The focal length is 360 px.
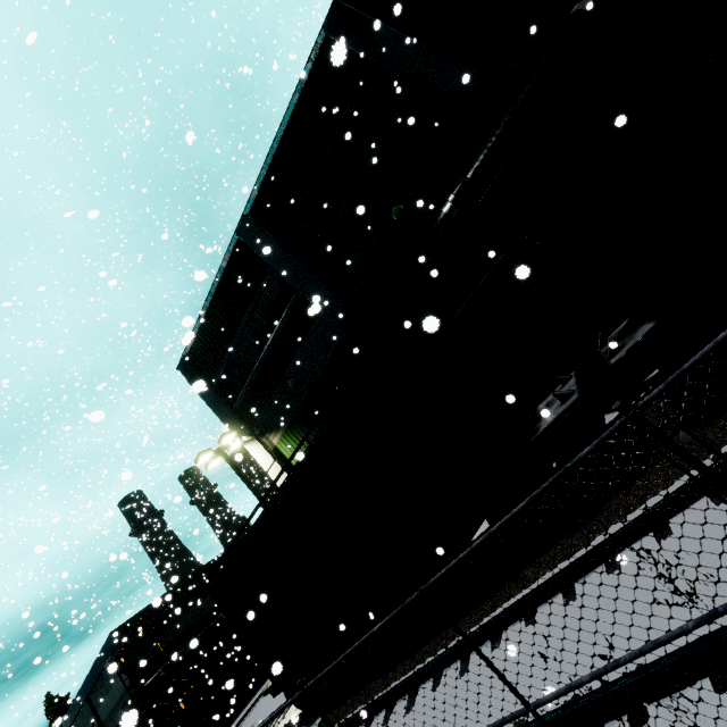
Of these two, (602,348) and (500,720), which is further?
(602,348)

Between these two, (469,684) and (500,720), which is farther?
(469,684)

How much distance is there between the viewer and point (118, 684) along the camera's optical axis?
1126 inches

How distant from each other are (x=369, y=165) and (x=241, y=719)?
114 ft

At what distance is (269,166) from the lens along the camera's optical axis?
14883 mm

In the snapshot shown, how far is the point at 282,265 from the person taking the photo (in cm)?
1499

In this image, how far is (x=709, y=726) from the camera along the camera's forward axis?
2.55 meters

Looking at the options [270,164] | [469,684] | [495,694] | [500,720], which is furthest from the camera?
[270,164]

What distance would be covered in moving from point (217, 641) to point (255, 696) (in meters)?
5.50

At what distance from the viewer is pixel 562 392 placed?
682 cm

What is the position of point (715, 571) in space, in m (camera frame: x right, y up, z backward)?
(3.36, -1.99, -3.48)

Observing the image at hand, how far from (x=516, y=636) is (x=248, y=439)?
14283 millimetres

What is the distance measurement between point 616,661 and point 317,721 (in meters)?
11.6

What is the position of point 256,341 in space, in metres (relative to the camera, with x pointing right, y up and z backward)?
(-4.94, 1.02, -16.72)

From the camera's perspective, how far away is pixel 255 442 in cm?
1716

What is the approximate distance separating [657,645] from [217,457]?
1794cm

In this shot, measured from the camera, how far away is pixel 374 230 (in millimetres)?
13078

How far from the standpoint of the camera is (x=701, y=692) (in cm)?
276

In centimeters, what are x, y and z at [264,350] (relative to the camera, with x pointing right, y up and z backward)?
(-448, 59, -1638)

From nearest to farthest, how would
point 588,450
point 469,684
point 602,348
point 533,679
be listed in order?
1. point 588,450
2. point 533,679
3. point 469,684
4. point 602,348

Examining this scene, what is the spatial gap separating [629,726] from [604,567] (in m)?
2.14

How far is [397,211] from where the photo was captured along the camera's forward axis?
40.3ft

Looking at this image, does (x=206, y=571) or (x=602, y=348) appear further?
(x=206, y=571)
